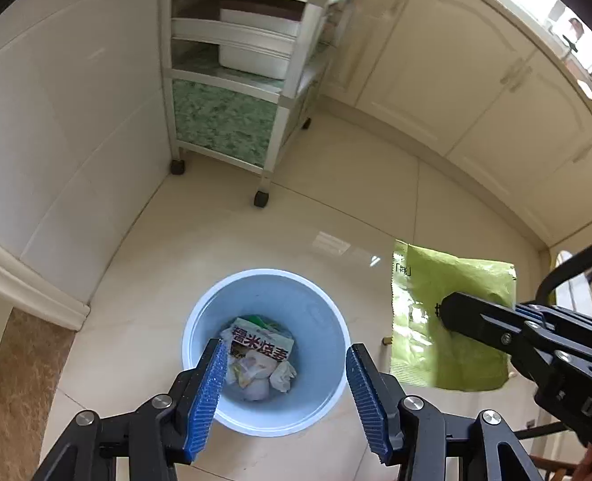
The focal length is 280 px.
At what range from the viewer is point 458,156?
1087mm

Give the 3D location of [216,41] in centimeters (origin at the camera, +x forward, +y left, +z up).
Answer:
(49.5, 16.4, 44.1)

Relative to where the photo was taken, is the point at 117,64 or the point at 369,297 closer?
the point at 117,64

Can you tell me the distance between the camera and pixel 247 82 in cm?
59.1

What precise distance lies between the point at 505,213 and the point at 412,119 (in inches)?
27.87

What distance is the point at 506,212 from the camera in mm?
1186

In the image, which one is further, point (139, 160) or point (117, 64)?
point (139, 160)

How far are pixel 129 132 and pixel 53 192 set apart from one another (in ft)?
0.855

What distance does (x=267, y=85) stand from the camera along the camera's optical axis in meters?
0.598

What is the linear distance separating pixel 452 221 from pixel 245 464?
1153mm

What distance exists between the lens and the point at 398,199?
1.046m

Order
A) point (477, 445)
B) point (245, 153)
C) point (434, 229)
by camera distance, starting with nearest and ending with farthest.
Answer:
point (477, 445)
point (245, 153)
point (434, 229)

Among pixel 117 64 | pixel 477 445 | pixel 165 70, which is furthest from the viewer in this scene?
pixel 165 70

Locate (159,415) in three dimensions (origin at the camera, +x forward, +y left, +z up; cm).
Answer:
(6.2, 3.9, -4.8)

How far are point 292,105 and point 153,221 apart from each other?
51.9 centimetres

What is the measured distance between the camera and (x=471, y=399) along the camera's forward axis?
752 mm

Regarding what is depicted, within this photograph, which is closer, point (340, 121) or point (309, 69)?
point (309, 69)

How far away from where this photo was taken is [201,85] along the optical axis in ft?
2.029

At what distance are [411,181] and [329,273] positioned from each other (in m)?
0.588

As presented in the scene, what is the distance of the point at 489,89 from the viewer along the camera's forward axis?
76.5 cm

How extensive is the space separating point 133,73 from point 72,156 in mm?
221

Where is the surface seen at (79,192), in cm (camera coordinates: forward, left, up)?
(46.2, 44.0, 11.7)

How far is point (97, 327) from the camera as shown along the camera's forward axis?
61.8cm
